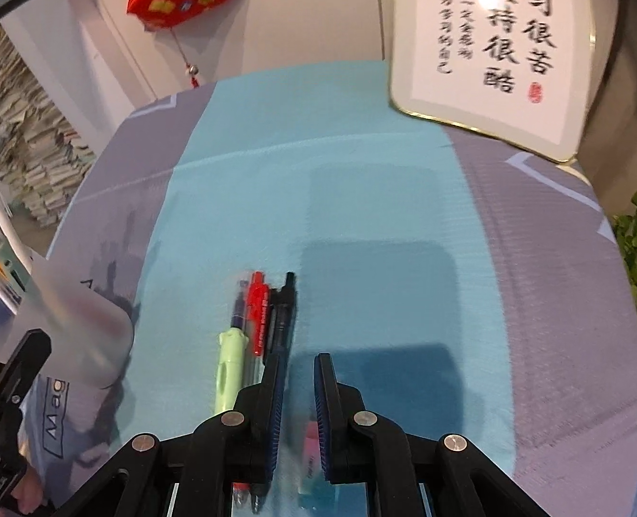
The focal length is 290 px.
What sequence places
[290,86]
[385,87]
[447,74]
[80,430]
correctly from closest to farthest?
[80,430] → [447,74] → [385,87] → [290,86]

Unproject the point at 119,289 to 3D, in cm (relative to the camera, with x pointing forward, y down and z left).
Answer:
(19.3, 2.2, 15.7)

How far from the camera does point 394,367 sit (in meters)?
0.14

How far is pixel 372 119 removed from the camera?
0.805 feet

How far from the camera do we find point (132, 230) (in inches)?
8.73

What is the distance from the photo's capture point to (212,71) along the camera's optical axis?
1.678ft

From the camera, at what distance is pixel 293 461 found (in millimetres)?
125

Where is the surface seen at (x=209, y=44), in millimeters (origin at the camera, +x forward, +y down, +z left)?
(450, -443, 209)

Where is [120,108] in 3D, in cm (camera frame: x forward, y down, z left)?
(50.6, -36.5, 44.7)

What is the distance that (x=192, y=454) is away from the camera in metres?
0.06

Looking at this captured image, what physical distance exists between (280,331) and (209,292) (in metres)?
0.06

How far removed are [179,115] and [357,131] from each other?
0.767 feet

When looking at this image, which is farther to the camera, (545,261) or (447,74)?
(447,74)

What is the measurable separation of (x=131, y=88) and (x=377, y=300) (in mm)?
694

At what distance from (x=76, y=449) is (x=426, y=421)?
0.25m

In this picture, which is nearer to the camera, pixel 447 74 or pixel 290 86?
pixel 447 74

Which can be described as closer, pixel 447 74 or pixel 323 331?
pixel 323 331

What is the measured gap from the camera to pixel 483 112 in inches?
8.24

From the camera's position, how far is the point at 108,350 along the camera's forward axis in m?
0.15

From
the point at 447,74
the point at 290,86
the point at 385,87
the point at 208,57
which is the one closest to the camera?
the point at 447,74

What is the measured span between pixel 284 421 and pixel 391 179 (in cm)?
17.6

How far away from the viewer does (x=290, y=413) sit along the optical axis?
139 mm

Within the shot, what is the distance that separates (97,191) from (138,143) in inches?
3.17
